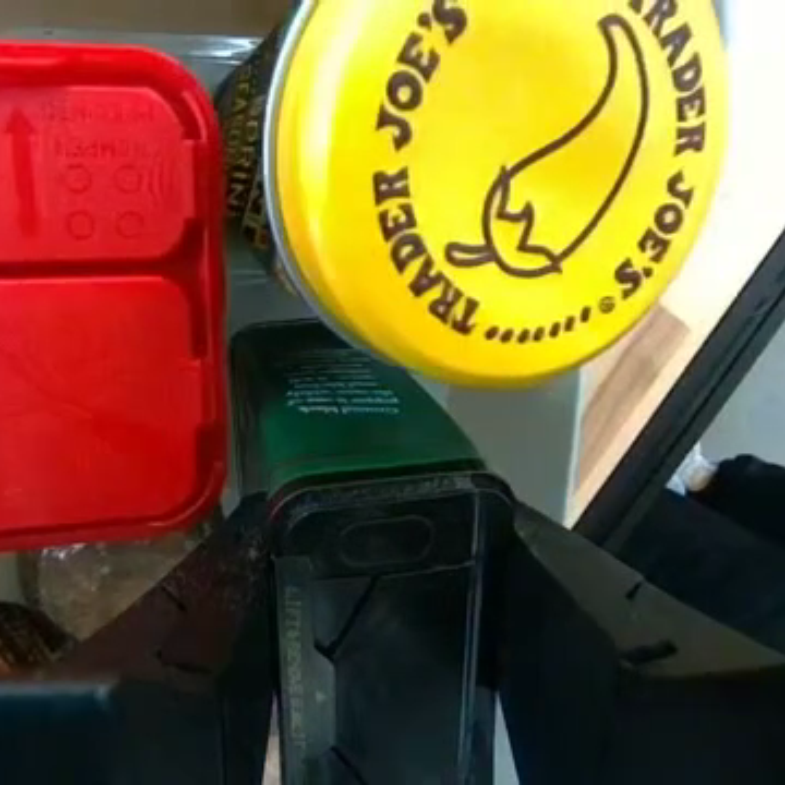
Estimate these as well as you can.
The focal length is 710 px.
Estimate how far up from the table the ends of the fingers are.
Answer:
8.3 centimetres
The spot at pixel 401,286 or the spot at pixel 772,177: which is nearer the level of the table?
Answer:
The spot at pixel 772,177
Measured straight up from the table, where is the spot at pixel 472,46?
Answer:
11.1 centimetres
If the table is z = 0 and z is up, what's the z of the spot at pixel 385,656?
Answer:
10.3 centimetres
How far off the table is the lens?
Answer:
17.7 centimetres
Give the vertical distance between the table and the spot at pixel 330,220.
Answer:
11.2 centimetres
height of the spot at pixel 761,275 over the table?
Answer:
0.0 centimetres
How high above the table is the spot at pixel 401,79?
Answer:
11.2 centimetres
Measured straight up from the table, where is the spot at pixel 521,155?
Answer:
11.1 centimetres
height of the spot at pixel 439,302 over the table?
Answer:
11.2 centimetres
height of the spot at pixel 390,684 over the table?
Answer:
10.4 centimetres
